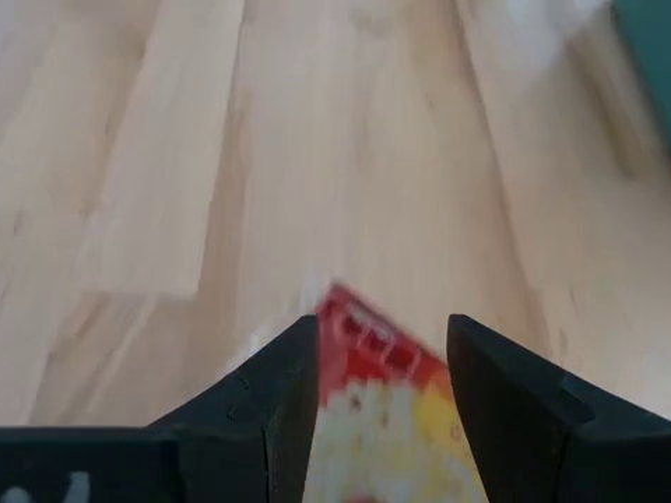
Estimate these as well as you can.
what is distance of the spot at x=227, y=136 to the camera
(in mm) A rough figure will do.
213 mm

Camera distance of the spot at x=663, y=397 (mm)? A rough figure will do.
176 mm

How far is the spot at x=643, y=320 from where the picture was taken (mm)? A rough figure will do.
193 mm

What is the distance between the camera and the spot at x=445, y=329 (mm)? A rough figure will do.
178 mm

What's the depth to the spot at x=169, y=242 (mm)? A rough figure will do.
180 mm

